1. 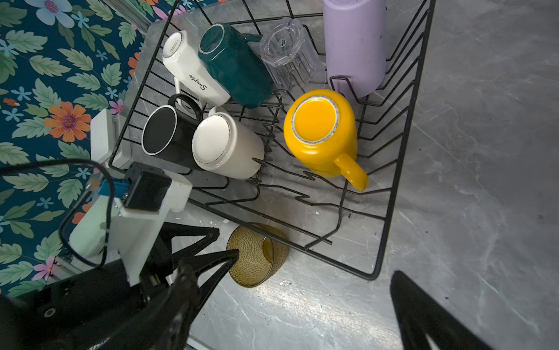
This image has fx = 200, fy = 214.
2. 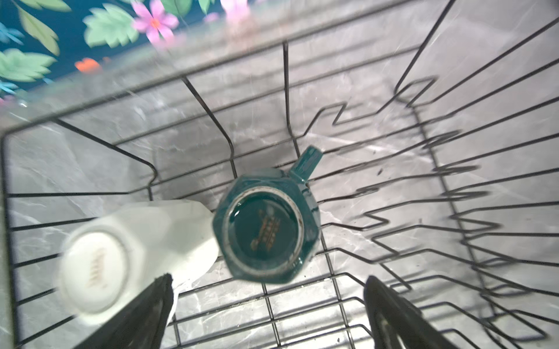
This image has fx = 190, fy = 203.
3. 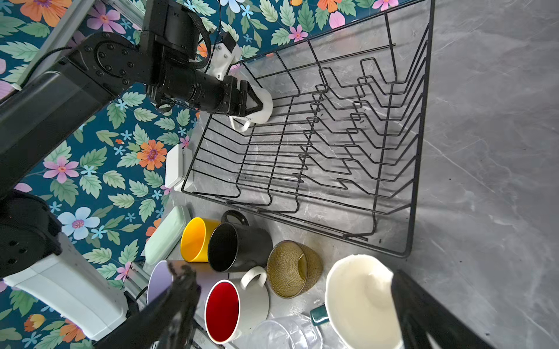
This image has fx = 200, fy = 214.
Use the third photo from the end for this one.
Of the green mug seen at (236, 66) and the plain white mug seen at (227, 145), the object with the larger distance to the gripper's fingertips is the green mug.
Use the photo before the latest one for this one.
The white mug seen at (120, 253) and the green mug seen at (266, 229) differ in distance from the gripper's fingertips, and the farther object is the white mug.
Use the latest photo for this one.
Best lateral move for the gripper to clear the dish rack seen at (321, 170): left.
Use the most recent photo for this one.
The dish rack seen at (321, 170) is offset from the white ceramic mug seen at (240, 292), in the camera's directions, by 0.145 metres to the right, 0.186 metres up and 0.083 metres forward.
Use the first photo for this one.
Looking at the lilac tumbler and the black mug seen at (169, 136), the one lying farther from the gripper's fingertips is the black mug.
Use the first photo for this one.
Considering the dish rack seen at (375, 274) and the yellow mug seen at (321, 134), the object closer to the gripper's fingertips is the dish rack.
